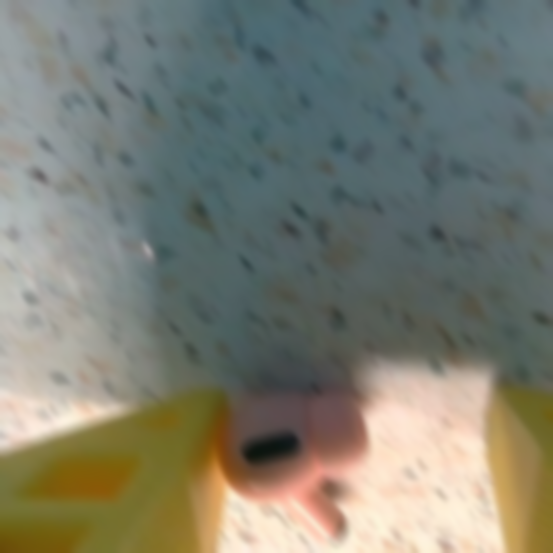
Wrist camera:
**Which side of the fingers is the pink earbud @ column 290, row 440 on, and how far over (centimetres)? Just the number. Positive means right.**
-1.0

